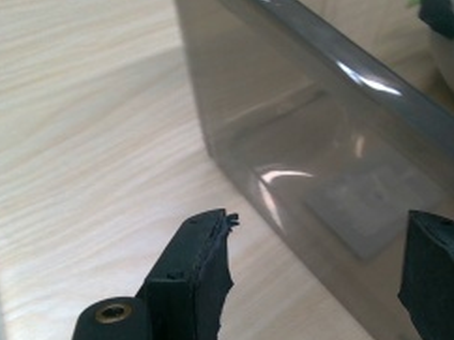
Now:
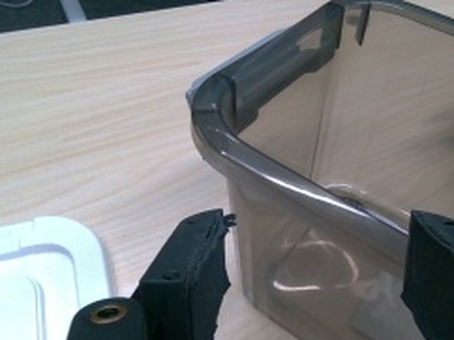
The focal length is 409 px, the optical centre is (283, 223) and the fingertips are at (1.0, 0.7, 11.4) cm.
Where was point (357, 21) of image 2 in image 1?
out of view
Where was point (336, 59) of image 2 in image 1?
out of view
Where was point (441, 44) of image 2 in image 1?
out of view
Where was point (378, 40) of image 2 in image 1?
out of view
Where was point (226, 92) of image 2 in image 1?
out of view
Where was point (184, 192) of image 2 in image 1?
[83, 147]
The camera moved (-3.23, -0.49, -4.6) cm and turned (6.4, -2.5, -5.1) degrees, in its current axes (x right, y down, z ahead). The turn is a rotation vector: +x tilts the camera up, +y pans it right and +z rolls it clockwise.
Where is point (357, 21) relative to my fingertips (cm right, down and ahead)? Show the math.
In image 1: out of view, so can't triangulate
Depth ≈ 22.4 cm
Right of the camera = (x - centre x) * depth / focal length = (357 - 283) * 22.4 / 409 = 4.1 cm
Down from the camera = (y - centre y) * depth / focal length = (21 - 223) * 22.4 / 409 = -11.1 cm
From the fingertips = (right, down, depth) - fingertips = (4.1, -11.1, 22.4) - (1.0, 0.7, 11.4) = (3.1, -11.8, 11.0) cm
Between the fingers? no
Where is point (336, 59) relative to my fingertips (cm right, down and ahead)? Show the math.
In image 1: out of view, so can't triangulate
Depth ≈ 23.5 cm
Right of the camera = (x - centre x) * depth / focal length = (336 - 283) * 23.5 / 409 = 3.0 cm
Down from the camera = (y - centre y) * depth / focal length = (59 - 223) * 23.5 / 409 = -9.4 cm
From the fingertips = (right, down, depth) - fingertips = (3.0, -9.4, 23.5) - (1.0, 0.7, 11.4) = (2.0, -10.1, 12.1) cm
Between the fingers? no
